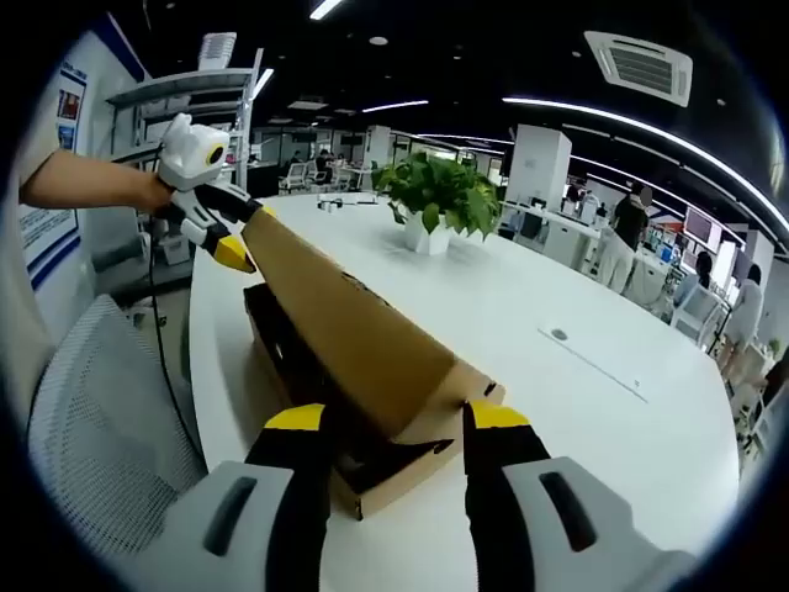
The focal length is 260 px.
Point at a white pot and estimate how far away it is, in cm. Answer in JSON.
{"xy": [434, 243], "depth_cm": 74.4}
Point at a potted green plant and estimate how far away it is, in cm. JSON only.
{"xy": [439, 196], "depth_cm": 63.5}
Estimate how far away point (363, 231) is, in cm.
89.8
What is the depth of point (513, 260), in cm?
82.9
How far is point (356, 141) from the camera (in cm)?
631.4
